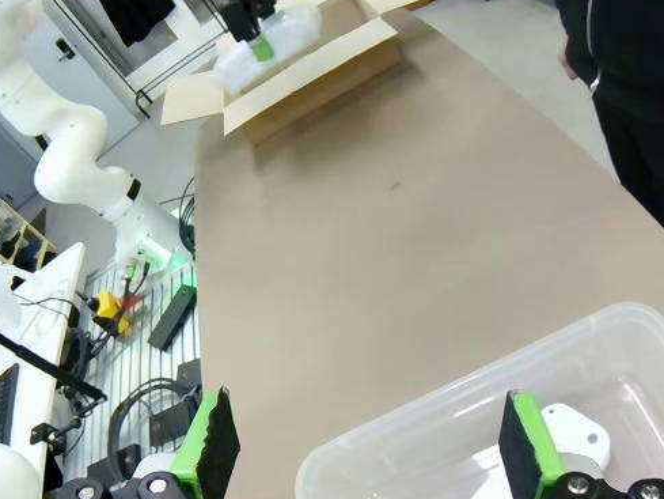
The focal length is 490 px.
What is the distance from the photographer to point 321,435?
0.513 metres

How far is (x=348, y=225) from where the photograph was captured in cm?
69.9

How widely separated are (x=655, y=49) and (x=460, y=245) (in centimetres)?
36.1

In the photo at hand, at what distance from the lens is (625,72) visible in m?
0.555

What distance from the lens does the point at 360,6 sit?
1.026 m

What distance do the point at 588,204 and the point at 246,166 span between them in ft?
2.083

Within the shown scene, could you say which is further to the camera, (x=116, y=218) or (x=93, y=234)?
(x=93, y=234)

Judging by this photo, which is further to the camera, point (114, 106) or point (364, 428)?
point (114, 106)

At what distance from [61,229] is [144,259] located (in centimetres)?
276.0

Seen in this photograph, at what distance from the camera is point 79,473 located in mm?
847

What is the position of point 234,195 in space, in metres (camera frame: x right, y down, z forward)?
(-0.181, -0.101, 0.899)

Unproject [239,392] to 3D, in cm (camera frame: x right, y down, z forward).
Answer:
(-11.9, 18.2, 60.5)

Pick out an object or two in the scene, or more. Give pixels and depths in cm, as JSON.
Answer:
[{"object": "tub", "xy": [367, 467], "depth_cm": 41.2}, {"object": "white clock", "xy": [580, 435], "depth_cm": 33.7}]

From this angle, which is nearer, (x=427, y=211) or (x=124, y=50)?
(x=427, y=211)

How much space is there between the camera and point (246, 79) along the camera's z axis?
2.189ft

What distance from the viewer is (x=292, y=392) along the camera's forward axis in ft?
1.858

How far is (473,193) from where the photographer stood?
0.619 metres

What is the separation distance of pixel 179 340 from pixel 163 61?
133.89 inches
